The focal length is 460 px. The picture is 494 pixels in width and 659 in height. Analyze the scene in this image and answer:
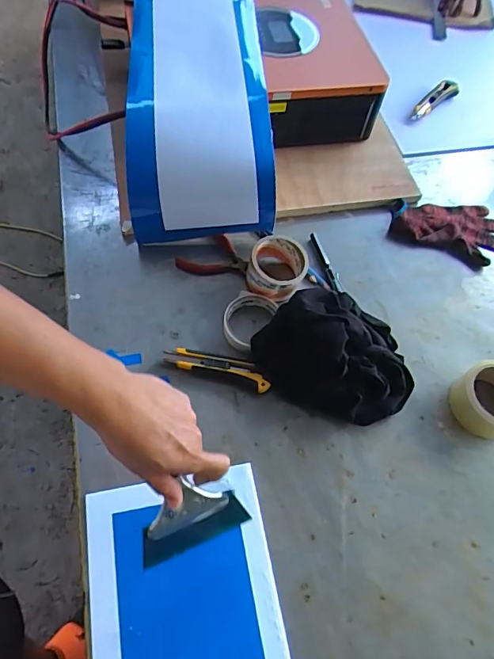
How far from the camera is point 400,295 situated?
715mm

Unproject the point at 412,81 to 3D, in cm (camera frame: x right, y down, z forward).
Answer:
(34.2, -51.1, 93.9)

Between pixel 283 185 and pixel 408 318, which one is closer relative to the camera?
pixel 408 318

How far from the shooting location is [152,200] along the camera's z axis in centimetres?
74.1

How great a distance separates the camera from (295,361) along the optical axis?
607 mm

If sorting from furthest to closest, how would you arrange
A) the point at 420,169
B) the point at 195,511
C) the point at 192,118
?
1. the point at 420,169
2. the point at 192,118
3. the point at 195,511

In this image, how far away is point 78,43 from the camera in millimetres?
900

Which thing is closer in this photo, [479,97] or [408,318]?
[408,318]

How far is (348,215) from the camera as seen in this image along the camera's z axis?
2.583 ft

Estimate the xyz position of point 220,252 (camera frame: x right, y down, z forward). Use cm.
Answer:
(-4.3, -12.4, 73.3)

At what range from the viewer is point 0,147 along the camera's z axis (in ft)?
5.90

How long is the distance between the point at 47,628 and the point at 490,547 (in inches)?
41.21

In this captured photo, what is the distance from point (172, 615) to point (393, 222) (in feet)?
2.15

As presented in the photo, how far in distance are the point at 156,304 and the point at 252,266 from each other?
153 millimetres

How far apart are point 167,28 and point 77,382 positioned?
2.229 feet

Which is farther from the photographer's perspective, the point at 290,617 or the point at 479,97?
the point at 479,97

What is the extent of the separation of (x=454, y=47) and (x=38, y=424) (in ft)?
4.79

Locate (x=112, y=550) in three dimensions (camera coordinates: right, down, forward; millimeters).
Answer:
(-154, 252, 518)

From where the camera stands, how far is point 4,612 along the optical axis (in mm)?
688

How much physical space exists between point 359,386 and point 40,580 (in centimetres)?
102.5

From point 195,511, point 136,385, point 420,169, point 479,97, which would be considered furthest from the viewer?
point 479,97

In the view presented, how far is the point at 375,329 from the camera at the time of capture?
0.65 m

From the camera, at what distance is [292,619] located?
0.50 meters
